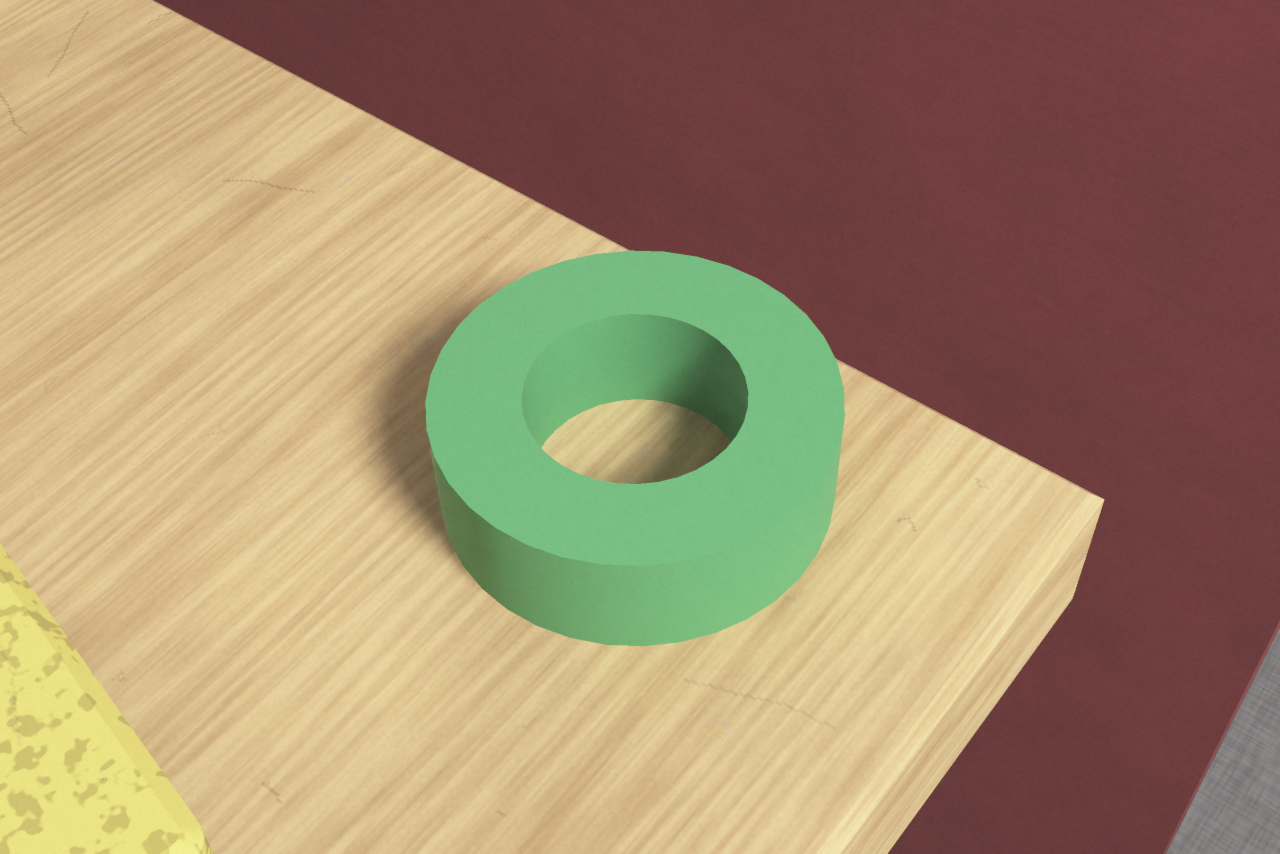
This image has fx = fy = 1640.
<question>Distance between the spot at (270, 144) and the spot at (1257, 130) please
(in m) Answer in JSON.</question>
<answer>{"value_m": 0.349}</answer>
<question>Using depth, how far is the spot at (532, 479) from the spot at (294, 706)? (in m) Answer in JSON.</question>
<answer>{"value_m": 0.044}</answer>
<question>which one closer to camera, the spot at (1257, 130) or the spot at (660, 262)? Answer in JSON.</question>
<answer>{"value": "spot at (660, 262)"}</answer>
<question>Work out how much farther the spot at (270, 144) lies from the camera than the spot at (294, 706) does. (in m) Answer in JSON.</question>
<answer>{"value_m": 0.076}</answer>
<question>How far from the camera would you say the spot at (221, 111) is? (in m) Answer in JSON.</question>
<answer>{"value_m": 0.304}</answer>
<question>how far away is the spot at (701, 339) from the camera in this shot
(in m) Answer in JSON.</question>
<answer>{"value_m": 0.241}</answer>
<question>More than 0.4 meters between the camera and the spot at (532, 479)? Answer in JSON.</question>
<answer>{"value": false}</answer>
